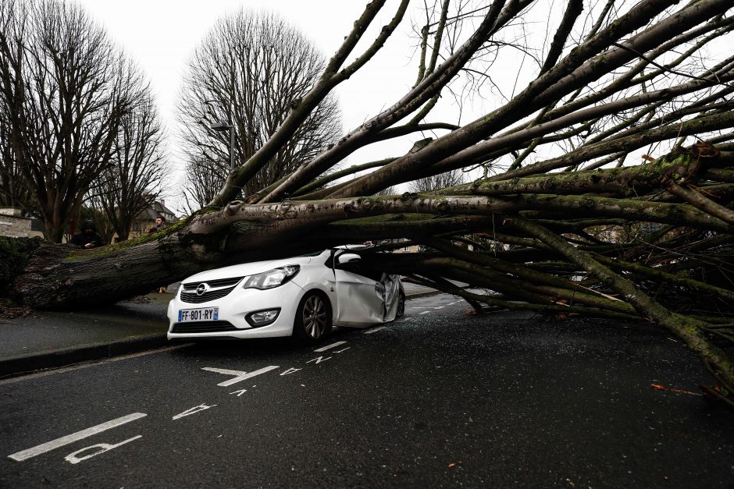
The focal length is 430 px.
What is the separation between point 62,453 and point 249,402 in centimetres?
115

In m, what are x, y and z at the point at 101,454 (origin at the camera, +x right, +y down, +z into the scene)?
(-1.43, 1.14, 2.32)

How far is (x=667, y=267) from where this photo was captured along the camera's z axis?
516 centimetres

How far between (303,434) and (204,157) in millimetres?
22446

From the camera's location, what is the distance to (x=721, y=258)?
4883 millimetres

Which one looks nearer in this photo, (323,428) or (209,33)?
(323,428)

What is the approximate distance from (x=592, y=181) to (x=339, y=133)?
20.0m

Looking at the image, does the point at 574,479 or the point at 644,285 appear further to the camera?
the point at 644,285

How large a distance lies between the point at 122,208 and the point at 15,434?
2237 cm

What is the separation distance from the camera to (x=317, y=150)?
22281 mm

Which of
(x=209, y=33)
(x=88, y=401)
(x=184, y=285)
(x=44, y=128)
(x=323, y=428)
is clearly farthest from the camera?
(x=209, y=33)

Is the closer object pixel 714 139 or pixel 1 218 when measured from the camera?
pixel 714 139

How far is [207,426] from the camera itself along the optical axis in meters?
2.71

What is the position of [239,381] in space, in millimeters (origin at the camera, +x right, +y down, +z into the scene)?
(-1113, 1198, 3732)

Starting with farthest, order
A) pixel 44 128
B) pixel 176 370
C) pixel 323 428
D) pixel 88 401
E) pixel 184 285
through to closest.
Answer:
pixel 44 128 → pixel 184 285 → pixel 176 370 → pixel 88 401 → pixel 323 428

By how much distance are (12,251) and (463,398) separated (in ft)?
25.7

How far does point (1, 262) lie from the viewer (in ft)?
23.1

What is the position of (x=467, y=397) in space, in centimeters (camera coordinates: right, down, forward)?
(77, 118, 329)

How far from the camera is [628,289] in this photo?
3.32 m

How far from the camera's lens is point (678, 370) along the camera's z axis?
4160 mm

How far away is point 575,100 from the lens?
5.05 meters

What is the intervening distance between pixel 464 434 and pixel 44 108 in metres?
18.4

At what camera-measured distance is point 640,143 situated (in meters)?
4.45
